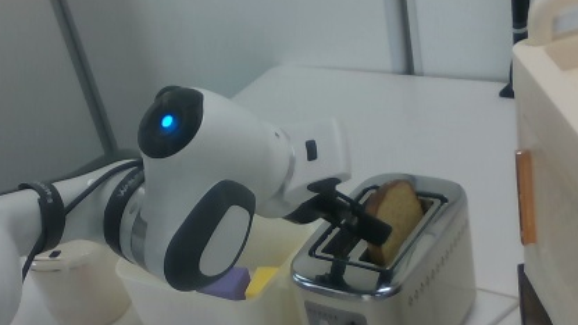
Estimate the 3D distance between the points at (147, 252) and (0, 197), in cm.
13.6
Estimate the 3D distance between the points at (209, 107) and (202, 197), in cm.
7.9
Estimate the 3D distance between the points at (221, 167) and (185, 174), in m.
0.035
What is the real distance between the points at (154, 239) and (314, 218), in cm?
21.0
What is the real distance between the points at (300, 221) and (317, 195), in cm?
3.9
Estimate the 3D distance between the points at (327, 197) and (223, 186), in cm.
17.0
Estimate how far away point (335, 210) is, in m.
0.902
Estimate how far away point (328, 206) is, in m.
0.888
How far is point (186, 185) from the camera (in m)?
0.732
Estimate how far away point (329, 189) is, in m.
0.883
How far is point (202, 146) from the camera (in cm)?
71.8
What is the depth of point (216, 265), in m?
0.767
